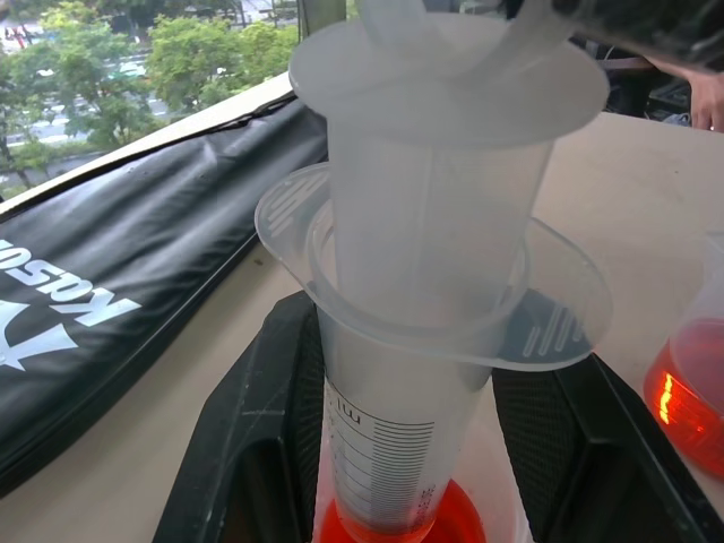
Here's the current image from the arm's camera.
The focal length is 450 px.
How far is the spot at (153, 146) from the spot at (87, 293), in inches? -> 8.4 inches
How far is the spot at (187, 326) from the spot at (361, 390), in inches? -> 9.8 inches
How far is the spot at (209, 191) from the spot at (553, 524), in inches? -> 14.3 inches
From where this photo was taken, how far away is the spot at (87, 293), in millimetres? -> 278 millimetres
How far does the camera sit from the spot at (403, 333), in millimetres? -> 68 millimetres
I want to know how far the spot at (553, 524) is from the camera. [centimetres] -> 6.8 centimetres
